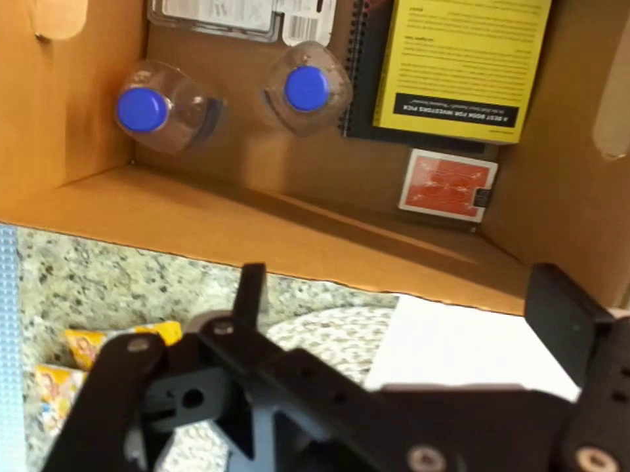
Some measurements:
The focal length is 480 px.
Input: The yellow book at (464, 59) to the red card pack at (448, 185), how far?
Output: around 12.7 cm
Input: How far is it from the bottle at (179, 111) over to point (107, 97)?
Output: around 10.3 cm
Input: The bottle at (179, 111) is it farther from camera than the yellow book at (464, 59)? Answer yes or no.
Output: no
